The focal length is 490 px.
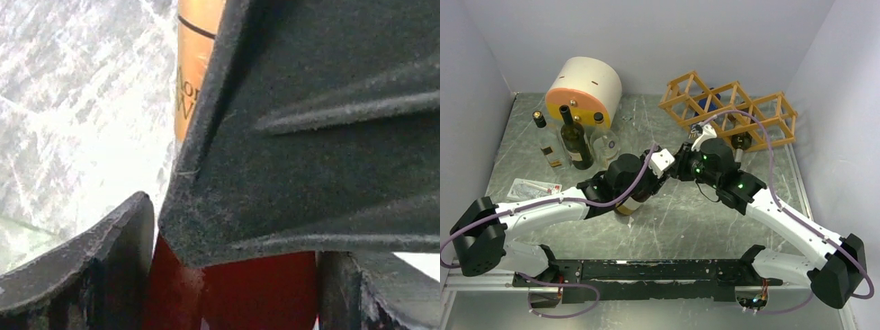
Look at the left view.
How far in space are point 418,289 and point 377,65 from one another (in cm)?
3.8

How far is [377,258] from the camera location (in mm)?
94

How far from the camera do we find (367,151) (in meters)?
0.073

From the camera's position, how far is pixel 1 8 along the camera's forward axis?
451 mm

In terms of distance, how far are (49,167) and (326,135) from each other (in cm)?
34.3

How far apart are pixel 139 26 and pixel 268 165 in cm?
35.4

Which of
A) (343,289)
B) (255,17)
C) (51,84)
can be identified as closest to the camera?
(255,17)

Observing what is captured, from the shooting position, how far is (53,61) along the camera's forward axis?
417 millimetres

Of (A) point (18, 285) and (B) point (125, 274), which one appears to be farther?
(B) point (125, 274)

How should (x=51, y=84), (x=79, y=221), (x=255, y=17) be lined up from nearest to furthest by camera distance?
(x=255, y=17)
(x=79, y=221)
(x=51, y=84)

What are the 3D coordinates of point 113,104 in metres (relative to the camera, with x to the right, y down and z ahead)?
(-0.083, -0.048, 0.389)

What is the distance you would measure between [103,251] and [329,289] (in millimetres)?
56

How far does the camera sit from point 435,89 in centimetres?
6.0

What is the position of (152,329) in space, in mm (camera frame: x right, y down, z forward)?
(-17, 41, 125)

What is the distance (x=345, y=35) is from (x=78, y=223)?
1.073ft

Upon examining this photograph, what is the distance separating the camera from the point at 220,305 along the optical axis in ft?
0.394

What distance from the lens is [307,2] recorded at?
0.064 meters

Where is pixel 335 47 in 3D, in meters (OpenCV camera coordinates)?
(0.016, -0.016, 0.066)

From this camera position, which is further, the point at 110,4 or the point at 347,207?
the point at 110,4

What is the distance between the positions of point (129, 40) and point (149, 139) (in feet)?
0.309

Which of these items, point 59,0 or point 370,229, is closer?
point 370,229

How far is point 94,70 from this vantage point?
15.90 inches

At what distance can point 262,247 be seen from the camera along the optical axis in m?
0.090
